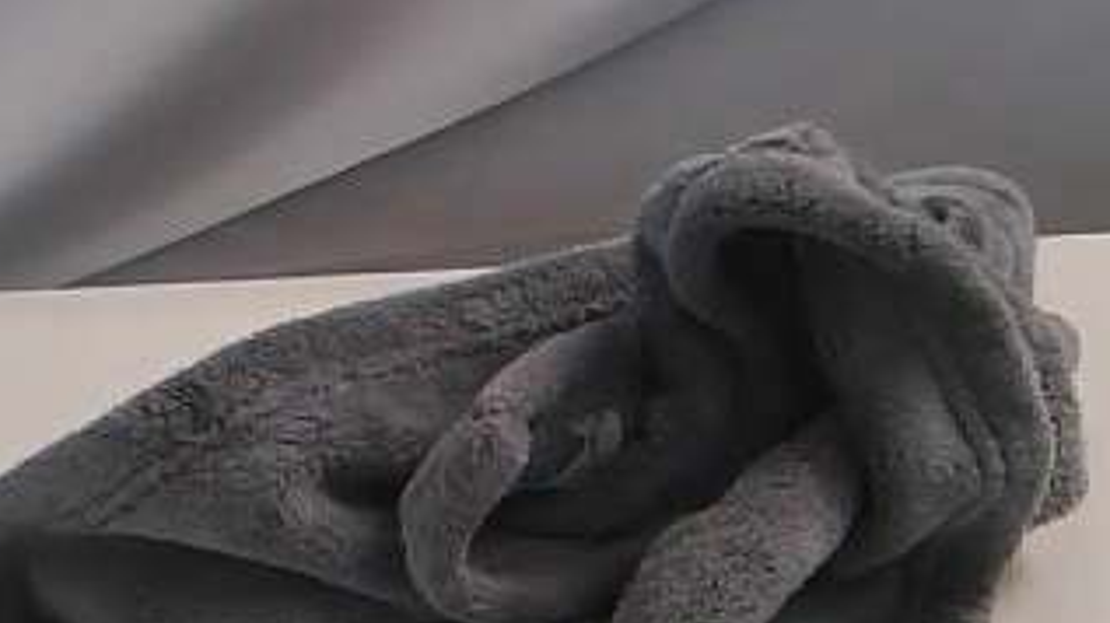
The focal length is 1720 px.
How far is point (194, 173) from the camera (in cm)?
113.0
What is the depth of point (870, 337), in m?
0.421
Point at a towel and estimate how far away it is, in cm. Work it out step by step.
Pixel: (656, 498)
Edges: (86, 430), (1019, 538)
Span in pixels = √((1019 − 86)² + (538 − 430)²) = 939 px
Physical span ≈ 23.8 cm
Distance from the camera = focal length × physical span / span in pixels = 1720 × 23.8 / 939 = 43.6 cm
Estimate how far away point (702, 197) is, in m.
0.409
